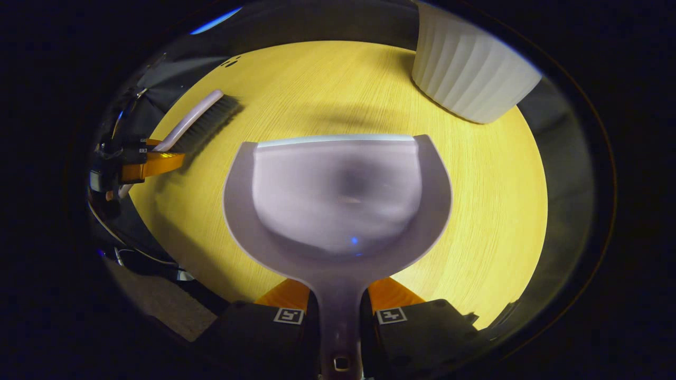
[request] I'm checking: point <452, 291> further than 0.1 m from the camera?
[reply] yes
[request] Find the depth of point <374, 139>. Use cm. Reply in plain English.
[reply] The distance from the camera to point <374, 139> is 16.4 cm.
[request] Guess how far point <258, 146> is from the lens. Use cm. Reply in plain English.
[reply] From the viewpoint of this photo, point <258, 146> is 17.3 cm away.
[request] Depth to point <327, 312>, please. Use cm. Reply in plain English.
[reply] The camera is separated from point <327, 312> by 7.9 cm.
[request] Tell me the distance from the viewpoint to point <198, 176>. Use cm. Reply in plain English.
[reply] Along the camera's viewing axis, point <198, 176> is 19.1 cm out.
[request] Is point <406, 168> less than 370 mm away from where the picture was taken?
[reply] yes
